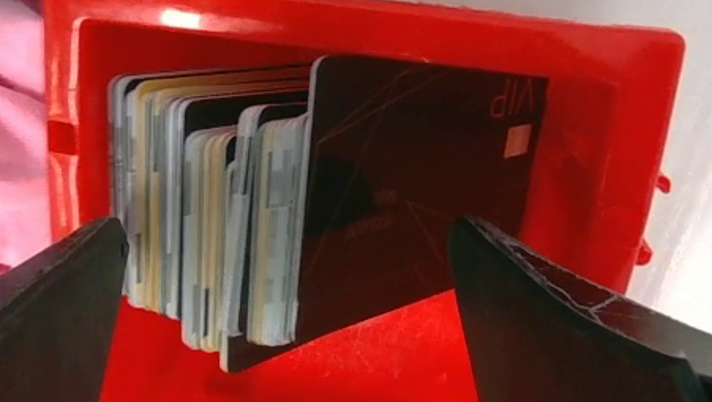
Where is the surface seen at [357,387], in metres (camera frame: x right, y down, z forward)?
(0.000, 0.063, 0.237)

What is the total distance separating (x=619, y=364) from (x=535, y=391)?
0.028m

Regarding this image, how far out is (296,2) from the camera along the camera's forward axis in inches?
4.85

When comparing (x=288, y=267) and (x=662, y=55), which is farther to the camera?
(x=288, y=267)

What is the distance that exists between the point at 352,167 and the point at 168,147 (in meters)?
0.039

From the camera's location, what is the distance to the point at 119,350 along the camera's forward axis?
0.187m

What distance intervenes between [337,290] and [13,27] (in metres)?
0.102

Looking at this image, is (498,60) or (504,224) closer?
(498,60)

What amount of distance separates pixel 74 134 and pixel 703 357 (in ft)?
0.378

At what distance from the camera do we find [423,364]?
0.230 m

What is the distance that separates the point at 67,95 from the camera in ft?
0.434

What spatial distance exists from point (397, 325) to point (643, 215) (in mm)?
110

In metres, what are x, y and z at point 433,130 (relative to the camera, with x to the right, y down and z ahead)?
(0.017, -0.016, 0.152)

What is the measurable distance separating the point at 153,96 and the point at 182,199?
2.2 centimetres

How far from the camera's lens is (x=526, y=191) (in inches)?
7.26

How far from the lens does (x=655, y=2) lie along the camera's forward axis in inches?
7.30

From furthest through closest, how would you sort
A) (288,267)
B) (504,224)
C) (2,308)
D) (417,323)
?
(417,323) → (504,224) → (288,267) → (2,308)

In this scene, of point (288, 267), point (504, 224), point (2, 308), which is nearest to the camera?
point (2, 308)

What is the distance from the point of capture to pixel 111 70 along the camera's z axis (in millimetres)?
137

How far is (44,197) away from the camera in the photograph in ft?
0.544

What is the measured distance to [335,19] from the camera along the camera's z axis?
0.124m

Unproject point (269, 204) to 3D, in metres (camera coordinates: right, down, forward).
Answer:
(-0.018, 0.001, 0.138)

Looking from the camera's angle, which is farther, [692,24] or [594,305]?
[692,24]
